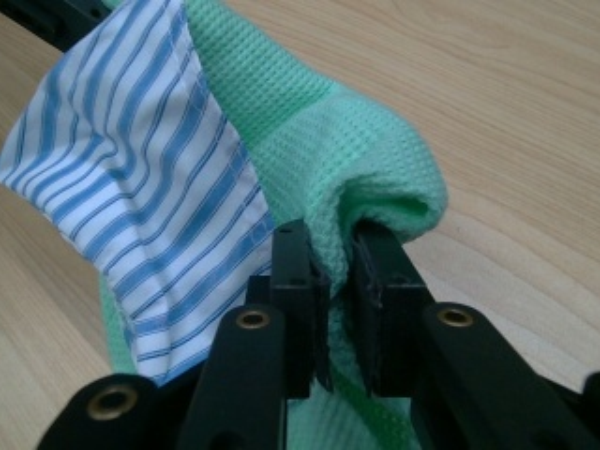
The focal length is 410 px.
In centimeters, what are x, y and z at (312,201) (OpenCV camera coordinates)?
(0.3, -0.5, 8.8)

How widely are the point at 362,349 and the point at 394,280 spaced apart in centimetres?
1.7

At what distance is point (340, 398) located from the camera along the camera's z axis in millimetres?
84

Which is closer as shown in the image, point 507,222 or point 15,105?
point 507,222

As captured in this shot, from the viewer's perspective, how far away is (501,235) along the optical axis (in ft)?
0.56

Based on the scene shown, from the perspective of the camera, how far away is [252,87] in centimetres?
12.0

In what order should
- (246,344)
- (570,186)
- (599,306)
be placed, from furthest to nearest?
1. (570,186)
2. (599,306)
3. (246,344)

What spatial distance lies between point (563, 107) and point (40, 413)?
0.872 feet

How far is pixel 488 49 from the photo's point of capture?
0.23 m

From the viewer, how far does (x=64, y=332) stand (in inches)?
6.41

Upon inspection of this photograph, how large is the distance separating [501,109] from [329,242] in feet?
0.54

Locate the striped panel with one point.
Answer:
[141,188]

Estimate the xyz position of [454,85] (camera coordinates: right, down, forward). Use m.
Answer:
(0.081, -0.073, 0.214)

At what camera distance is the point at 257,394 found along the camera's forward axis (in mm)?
52

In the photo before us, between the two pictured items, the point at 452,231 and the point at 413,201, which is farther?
the point at 452,231

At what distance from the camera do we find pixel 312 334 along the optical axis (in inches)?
2.86

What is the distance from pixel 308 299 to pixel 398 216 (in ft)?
0.11

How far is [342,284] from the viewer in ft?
0.29
